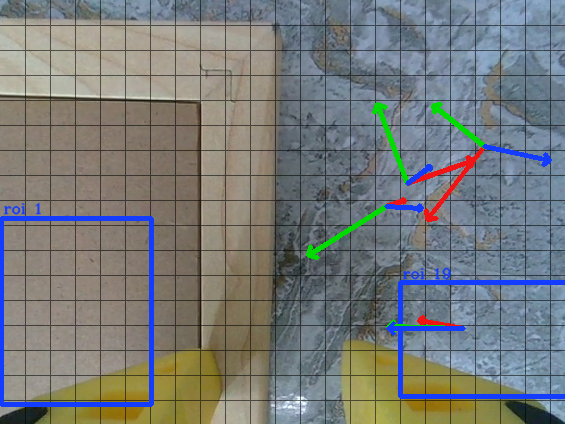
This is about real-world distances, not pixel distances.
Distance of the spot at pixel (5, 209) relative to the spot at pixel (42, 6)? 4.9 centimetres
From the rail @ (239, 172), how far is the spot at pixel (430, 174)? 4.5 centimetres
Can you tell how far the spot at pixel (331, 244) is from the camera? 9.9 centimetres
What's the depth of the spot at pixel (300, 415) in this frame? 11.0 centimetres
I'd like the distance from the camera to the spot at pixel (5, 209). 9.0 centimetres
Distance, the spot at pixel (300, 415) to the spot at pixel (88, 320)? 6.3 centimetres
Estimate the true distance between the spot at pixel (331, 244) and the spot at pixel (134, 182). 4.9 centimetres
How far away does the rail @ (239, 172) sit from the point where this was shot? 8.7 centimetres
